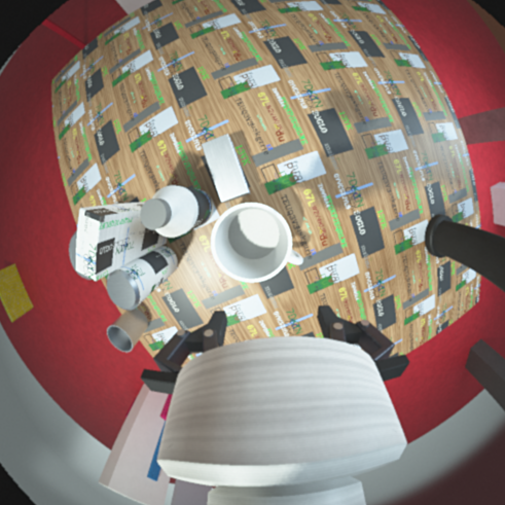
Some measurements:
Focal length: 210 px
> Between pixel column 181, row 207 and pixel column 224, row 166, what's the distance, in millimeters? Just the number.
88
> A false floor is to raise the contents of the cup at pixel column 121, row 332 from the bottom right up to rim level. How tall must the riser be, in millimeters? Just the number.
69
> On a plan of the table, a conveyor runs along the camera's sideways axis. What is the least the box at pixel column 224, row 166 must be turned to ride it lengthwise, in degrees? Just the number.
70
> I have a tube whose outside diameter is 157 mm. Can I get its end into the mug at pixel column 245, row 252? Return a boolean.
false
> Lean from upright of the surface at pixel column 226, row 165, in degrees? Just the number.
90
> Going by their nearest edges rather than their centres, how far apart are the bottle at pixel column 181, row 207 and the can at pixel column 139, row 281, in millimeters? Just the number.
50
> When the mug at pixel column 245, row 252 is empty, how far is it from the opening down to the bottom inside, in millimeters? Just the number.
73
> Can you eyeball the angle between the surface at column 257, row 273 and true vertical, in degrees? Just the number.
5
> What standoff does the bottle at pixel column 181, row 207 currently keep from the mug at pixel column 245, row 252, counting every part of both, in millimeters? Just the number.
23
